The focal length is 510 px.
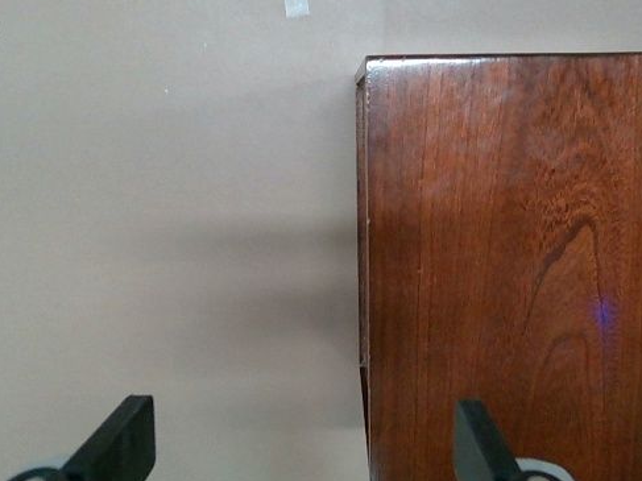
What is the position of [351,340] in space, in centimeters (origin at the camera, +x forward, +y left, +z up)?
(61.2, -3.6, -11.8)

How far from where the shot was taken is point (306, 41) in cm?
52.7

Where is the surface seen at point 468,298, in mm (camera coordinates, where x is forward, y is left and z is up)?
(374, -109, -42)

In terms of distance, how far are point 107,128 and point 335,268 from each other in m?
0.293

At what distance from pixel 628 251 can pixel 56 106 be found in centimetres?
56.1

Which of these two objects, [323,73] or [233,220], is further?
[233,220]

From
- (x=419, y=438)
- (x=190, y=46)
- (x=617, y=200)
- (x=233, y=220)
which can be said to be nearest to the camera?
(x=617, y=200)

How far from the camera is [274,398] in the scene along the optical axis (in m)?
0.633

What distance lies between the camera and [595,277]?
0.369 m

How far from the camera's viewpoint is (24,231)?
0.584m

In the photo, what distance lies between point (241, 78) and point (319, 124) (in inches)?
3.76

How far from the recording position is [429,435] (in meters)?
0.404

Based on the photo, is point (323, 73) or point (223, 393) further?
point (223, 393)

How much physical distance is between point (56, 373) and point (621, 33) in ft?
2.461

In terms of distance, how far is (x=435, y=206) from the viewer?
1.171 ft

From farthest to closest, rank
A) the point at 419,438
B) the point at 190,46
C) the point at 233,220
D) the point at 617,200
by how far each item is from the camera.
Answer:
the point at 233,220, the point at 190,46, the point at 419,438, the point at 617,200

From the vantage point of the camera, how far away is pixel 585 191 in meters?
0.353

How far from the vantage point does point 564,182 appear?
352 mm

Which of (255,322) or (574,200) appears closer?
(574,200)

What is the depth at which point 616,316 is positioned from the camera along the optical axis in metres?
0.377

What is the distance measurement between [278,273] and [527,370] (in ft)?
0.971

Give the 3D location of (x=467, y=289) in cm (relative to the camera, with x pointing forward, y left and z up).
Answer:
(37.3, -10.7, -3.5)

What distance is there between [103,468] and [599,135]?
0.352 metres
